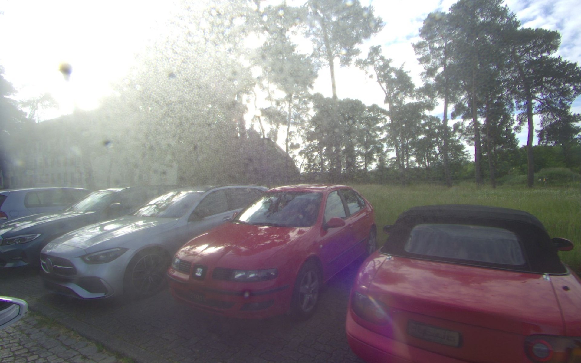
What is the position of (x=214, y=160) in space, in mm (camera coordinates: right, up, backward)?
(-7109, 2399, -27532)

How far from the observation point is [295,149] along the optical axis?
56664 mm

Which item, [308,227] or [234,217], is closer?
[308,227]

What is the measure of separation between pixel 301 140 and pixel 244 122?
46.1m

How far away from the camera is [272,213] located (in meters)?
5.38

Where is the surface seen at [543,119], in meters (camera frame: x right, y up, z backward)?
(31.40, 8.09, -36.97)

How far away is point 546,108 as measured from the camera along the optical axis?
3763cm

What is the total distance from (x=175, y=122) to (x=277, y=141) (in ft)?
51.3

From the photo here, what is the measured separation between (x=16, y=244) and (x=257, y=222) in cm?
424

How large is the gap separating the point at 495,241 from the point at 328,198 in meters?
2.06

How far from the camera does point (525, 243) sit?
10.4 feet

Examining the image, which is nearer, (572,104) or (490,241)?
(490,241)

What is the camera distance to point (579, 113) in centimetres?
3375

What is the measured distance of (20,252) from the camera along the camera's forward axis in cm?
505

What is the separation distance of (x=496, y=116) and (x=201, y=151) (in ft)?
144

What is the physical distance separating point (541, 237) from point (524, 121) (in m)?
41.1

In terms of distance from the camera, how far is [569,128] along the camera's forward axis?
3407 centimetres

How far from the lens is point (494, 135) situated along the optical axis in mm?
43662

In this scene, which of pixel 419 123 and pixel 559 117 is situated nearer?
pixel 559 117

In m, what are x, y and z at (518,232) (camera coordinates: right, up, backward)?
(1.81, -0.35, -2.36)

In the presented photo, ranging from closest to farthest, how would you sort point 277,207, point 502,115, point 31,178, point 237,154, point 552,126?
point 277,207
point 237,154
point 552,126
point 502,115
point 31,178

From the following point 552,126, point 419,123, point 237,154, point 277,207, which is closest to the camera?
point 277,207

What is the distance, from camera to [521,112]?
3423 centimetres
